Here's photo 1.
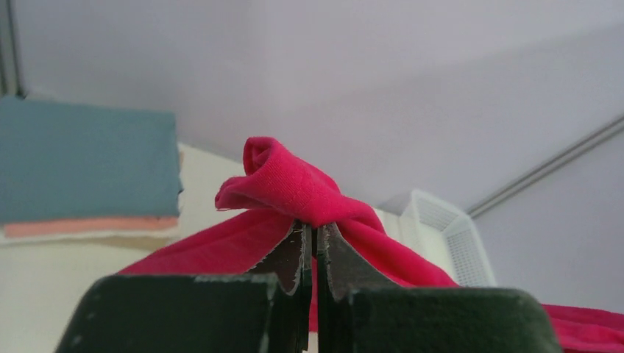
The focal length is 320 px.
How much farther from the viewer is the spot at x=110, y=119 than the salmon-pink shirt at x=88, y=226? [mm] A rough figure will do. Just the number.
78
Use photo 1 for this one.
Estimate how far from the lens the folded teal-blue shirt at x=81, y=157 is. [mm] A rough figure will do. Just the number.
482
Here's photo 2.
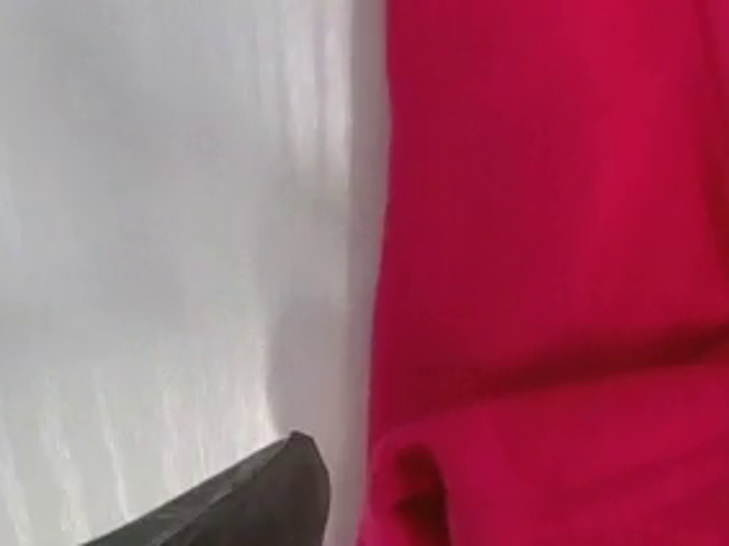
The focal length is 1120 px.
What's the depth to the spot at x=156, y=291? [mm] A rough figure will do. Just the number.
180
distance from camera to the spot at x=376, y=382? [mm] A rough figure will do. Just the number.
191
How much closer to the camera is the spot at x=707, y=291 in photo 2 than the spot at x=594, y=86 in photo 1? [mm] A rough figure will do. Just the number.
480
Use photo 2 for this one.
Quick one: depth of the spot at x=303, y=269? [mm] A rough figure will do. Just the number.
185
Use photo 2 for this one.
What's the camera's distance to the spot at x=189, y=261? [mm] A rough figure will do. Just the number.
180
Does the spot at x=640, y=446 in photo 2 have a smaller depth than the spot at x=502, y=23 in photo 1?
yes
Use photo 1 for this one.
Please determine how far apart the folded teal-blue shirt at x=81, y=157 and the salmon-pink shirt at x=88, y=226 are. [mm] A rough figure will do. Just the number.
107
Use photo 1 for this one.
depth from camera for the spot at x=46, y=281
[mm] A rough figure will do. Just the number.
454
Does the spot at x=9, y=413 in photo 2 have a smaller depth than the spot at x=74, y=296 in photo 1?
yes
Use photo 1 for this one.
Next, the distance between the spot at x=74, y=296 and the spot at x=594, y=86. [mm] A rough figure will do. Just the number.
1051
